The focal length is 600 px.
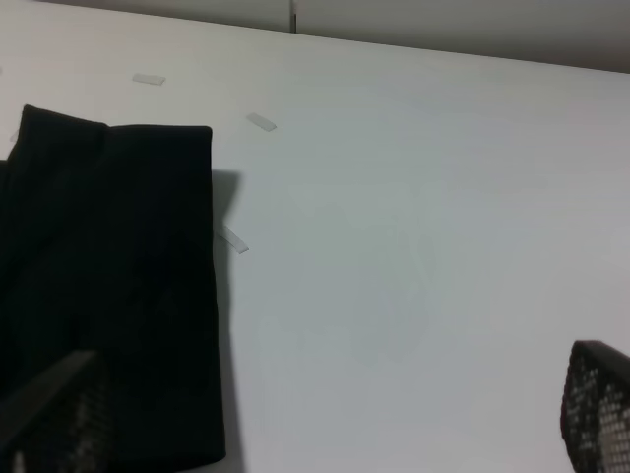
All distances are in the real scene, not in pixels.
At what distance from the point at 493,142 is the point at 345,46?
0.209 metres

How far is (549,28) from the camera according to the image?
2.182 feet

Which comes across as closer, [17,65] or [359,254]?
[359,254]

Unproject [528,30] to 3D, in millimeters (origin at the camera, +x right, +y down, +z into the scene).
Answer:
(233, -229, 669)

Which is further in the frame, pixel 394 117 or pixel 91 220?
pixel 394 117

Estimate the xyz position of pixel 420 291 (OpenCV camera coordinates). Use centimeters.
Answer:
(7.7, 4.0, 44.6)

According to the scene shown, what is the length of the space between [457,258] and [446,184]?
86 mm

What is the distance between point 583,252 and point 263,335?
0.864 feet

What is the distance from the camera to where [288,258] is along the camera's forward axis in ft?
1.512

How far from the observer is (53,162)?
449 mm

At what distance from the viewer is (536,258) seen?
47.3 cm

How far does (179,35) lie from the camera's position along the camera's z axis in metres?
0.668

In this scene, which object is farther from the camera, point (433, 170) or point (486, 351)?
point (433, 170)

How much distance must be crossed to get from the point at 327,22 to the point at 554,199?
0.332m

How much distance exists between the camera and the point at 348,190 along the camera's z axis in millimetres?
518

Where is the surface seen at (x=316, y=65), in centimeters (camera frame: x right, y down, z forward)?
(-0.1, -18.4, 64.4)

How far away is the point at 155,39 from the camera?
66.0 cm

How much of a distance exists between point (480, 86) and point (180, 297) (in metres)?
0.402

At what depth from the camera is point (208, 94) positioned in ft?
1.970

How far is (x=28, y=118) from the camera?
46.1 centimetres

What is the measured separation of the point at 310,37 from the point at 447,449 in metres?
0.484
